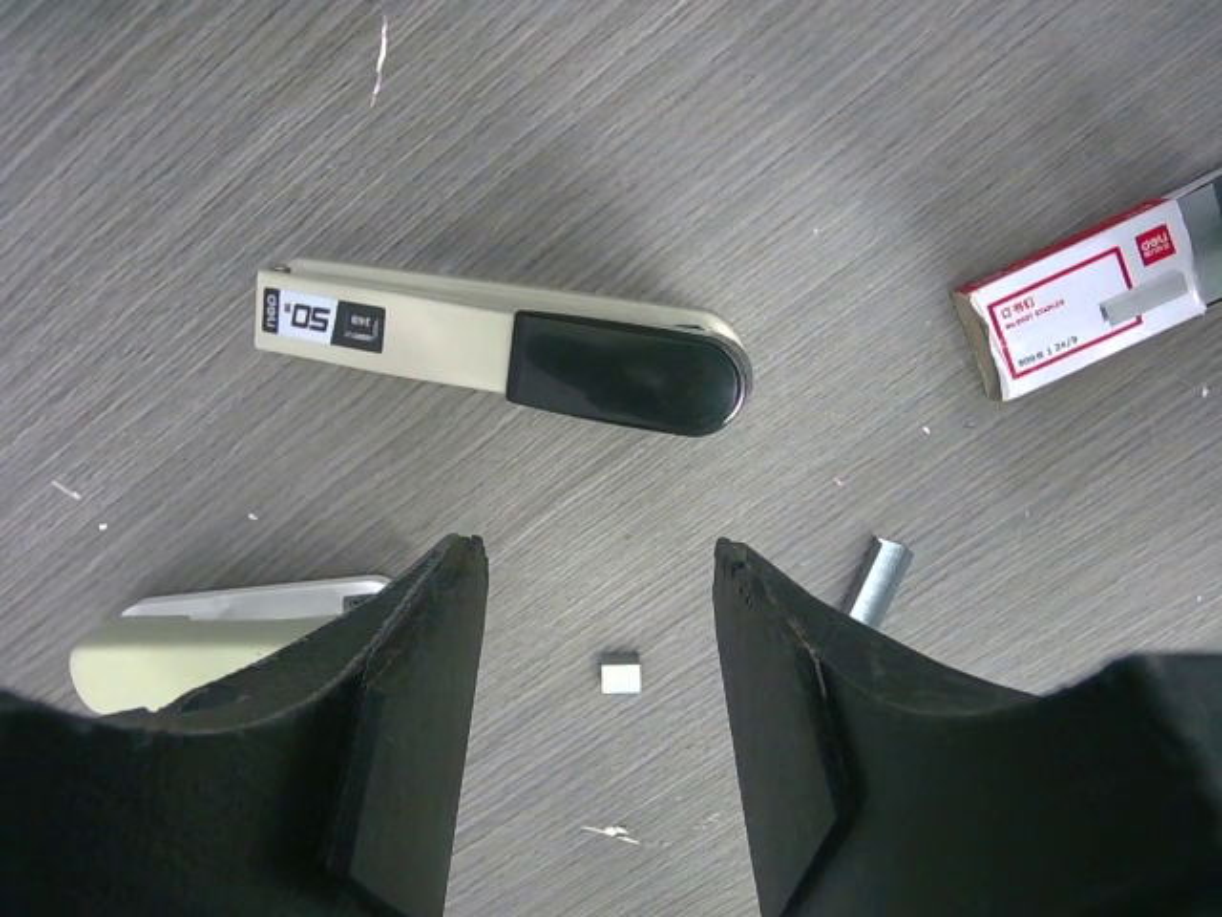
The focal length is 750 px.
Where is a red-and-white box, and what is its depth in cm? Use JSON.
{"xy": [1131, 277], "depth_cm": 23.2}
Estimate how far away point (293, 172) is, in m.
0.239
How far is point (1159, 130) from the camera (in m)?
0.233
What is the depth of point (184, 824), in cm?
5.0
